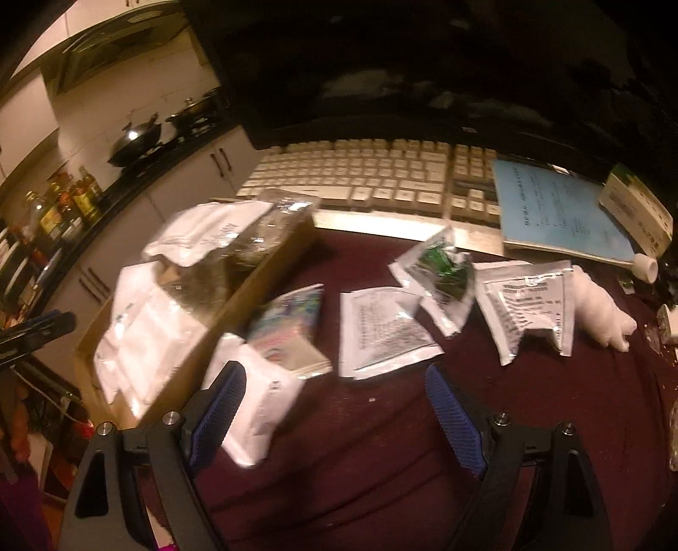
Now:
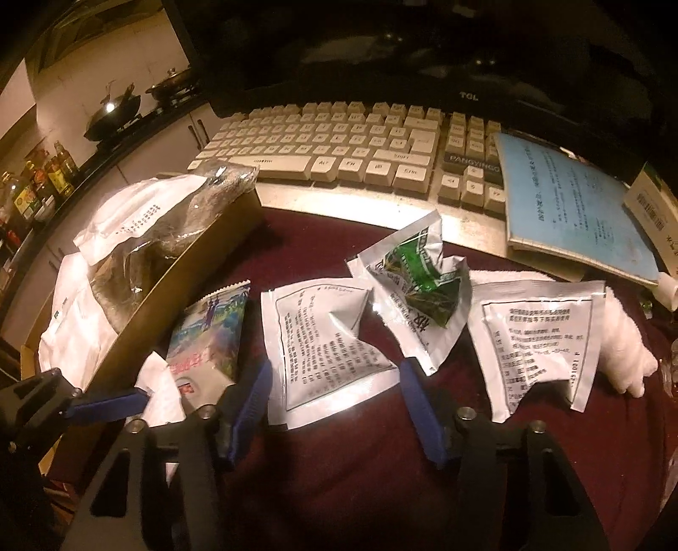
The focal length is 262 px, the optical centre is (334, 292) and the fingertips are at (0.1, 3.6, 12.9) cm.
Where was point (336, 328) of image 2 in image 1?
[396, 316]
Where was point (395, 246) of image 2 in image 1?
[422, 251]
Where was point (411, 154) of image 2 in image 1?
[428, 183]
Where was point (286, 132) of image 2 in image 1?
[325, 165]
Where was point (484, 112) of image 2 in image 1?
[481, 141]
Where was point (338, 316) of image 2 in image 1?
[398, 308]
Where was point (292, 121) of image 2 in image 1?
[328, 156]
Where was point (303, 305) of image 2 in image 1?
[373, 301]
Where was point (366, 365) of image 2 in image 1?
[416, 340]
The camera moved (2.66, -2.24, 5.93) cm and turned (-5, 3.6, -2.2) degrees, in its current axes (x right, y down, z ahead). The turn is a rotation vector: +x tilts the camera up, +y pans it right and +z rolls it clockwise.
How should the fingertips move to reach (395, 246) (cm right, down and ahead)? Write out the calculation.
Same point in image 1: (422, 251)
Lens distortion: too large to triangulate
Estimated depth ≈ 13.6 cm
Right of the camera ≈ 3.3 cm
Down from the camera ≈ -2.5 cm
Offset = (right, down, depth) − fingertips = (3.3, -2.5, 13.6) − (0.1, 3.6, 12.9) = (3.2, -6.1, 0.7) cm
Would closing now pinch that exact spot? no
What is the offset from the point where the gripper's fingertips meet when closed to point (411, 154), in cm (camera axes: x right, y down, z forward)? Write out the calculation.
Same point in image 1: (428, 183)
Lens distortion: too large to triangulate
Estimated depth ≈ 18.4 cm
Right of the camera ≈ 6.2 cm
Down from the camera ≈ -11.1 cm
Offset = (right, down, depth) − fingertips = (6.2, -11.1, 18.4) − (0.1, 3.6, 12.9) = (6.1, -14.7, 5.5) cm
Would closing now pinch that exact spot? no
